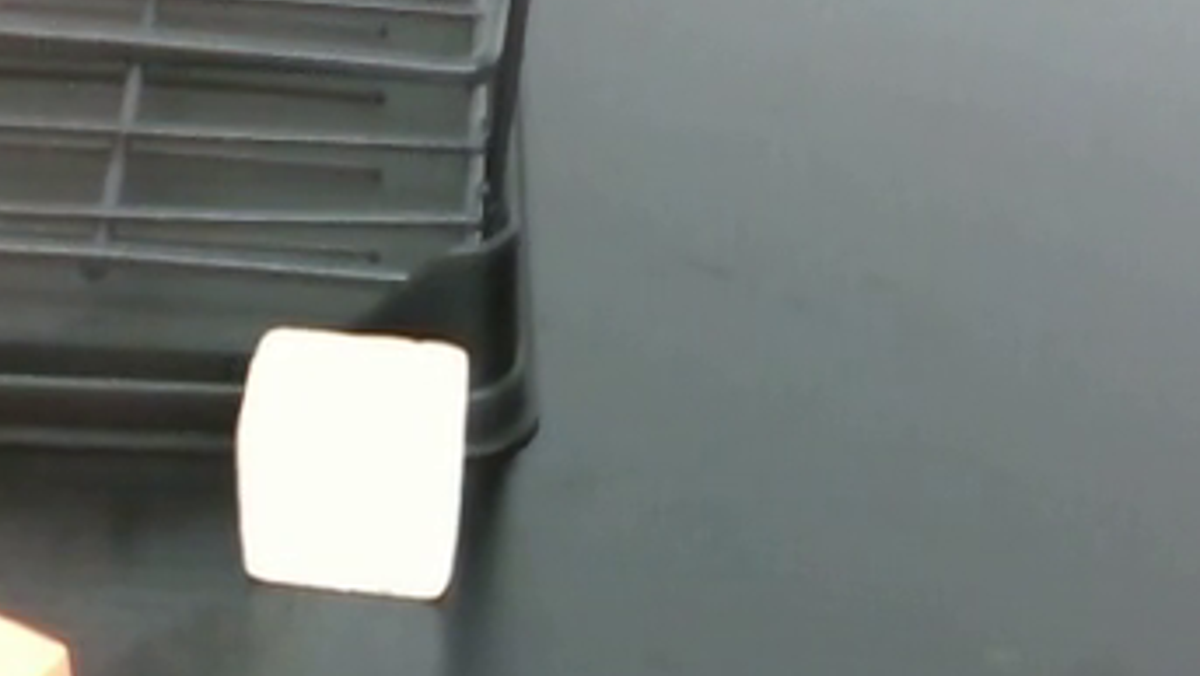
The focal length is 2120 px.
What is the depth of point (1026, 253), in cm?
45.8
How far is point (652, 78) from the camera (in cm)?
49.5
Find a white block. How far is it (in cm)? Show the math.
Position in the image: (351, 422)
Edges: (340, 589), (360, 338)
Span in pixels = √((360 − 340)² + (589 − 338)²) = 252 px
True span ≈ 4.2 cm
Depth = focal length × true span / span in pixels = 2120 × 4.2 / 252 = 35.3 cm
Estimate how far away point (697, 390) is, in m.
0.408
